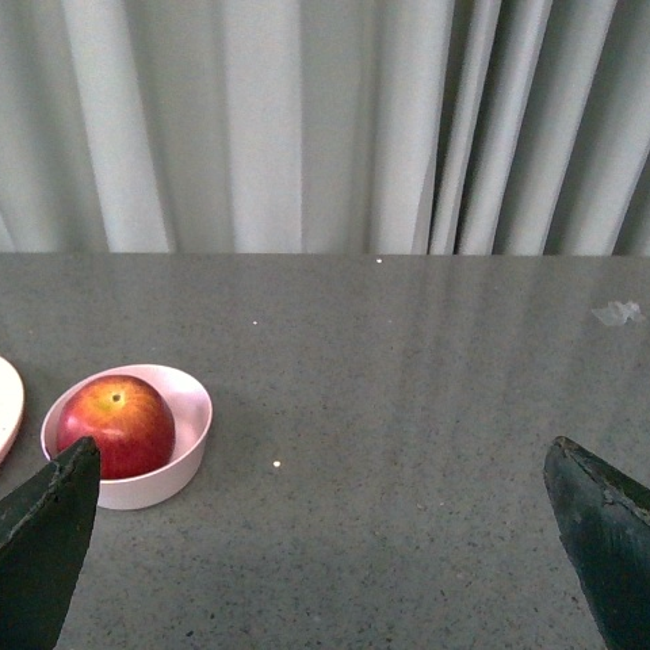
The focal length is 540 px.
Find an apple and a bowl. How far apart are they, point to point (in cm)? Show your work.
Apple: pixel (117, 409), depth: about 35.6 cm
Bowl: pixel (186, 396), depth: about 42.0 cm
Gap across the image: about 3.5 cm
Depth gap = 42.0 - 35.6 = 6.4 cm
Straight-line distance = sqrt(gap across the image^2 + depth gap^2) = sqrt(3.5^2 + 6.4^2) = 7.3 cm
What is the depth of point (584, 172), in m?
0.655
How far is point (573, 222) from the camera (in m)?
0.694
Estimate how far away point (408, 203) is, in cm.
66.4
